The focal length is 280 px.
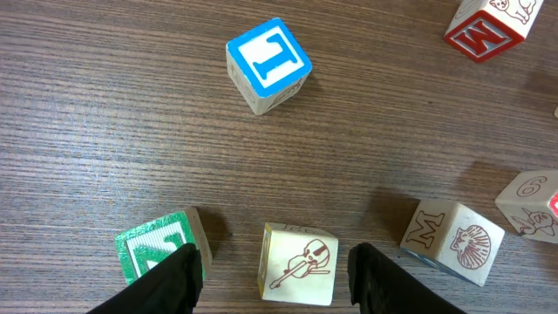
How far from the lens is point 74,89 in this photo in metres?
0.150

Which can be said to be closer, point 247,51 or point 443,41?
point 247,51

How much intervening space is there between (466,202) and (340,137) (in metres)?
0.089

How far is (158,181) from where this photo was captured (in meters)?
0.149

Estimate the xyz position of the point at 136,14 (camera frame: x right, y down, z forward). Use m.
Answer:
(-0.082, -0.082, 0.160)

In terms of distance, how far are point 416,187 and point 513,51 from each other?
12.0cm

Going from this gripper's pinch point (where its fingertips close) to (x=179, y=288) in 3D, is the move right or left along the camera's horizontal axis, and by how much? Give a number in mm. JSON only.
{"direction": "left", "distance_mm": 27}

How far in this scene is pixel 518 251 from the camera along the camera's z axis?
17.4cm

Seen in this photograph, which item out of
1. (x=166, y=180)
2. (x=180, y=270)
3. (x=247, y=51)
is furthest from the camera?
(x=166, y=180)

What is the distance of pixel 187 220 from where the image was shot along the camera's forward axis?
0.394 ft

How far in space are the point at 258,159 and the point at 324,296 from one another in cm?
7.6

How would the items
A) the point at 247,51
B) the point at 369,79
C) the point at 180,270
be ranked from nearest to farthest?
the point at 180,270
the point at 247,51
the point at 369,79

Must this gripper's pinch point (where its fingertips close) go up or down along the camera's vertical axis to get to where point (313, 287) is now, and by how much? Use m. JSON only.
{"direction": "down", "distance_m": 0.022}

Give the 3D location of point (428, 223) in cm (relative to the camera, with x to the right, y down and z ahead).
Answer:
(7.8, 3.5, 14.8)

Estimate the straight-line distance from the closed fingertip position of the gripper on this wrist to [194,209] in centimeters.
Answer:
6.6

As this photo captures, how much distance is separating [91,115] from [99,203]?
0.047m

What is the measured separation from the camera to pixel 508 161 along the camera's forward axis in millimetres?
179

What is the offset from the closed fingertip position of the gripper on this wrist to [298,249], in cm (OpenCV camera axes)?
(0.9, 0.6, 2.7)

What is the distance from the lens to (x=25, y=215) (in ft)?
0.460

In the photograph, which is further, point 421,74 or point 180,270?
point 421,74

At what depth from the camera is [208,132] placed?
0.516 ft

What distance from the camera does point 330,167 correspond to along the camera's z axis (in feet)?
0.529

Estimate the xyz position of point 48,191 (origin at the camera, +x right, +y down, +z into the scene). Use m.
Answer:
(-0.118, 0.017, 0.143)

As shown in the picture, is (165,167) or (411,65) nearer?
(165,167)

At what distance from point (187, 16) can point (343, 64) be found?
0.316ft

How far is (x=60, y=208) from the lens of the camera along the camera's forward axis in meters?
0.142

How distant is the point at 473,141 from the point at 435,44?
0.067m
